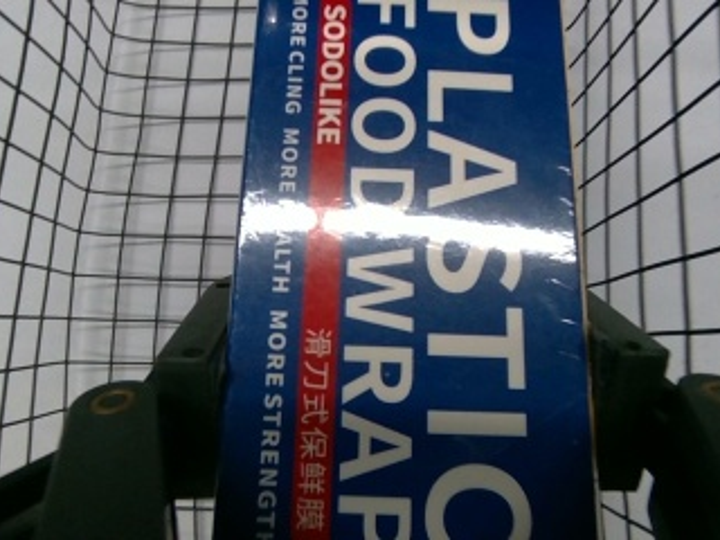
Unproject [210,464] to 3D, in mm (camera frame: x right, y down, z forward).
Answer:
(-19, 25, 61)

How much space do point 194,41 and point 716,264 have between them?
0.172 m

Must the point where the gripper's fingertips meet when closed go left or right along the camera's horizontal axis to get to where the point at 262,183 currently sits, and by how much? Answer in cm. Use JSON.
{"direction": "left", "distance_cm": 1.9}

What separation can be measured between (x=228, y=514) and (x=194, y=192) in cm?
11.4

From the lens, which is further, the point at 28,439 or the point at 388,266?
the point at 28,439

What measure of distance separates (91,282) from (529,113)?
5.47 inches

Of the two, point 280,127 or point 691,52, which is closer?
point 280,127

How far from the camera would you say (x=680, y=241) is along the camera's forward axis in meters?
0.140

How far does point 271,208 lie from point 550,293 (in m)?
0.037

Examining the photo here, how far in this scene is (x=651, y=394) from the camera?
0.209 ft

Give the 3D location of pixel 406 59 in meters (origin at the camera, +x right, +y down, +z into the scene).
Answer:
(0.006, -0.029, 0.068)

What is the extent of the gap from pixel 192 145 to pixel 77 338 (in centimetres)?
7.0

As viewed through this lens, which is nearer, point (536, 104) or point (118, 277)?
point (536, 104)

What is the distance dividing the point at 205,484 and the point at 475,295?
42 millimetres

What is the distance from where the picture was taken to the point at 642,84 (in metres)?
0.148

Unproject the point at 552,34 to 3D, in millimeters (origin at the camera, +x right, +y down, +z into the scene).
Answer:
(27, -33, 69)

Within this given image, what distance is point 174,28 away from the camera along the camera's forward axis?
0.522 ft

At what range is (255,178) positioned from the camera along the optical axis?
64mm

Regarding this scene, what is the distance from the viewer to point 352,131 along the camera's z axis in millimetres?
65

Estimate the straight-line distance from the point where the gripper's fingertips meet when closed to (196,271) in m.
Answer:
0.065

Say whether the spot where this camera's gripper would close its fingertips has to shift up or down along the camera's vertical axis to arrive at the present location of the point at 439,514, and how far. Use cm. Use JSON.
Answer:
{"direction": "down", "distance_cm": 1.9}

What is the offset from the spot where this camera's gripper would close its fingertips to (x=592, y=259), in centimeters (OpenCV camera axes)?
(6.1, -1.1, 2.9)

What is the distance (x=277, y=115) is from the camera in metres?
0.066

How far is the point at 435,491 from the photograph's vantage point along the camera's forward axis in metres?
0.057

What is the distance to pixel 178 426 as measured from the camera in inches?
2.40
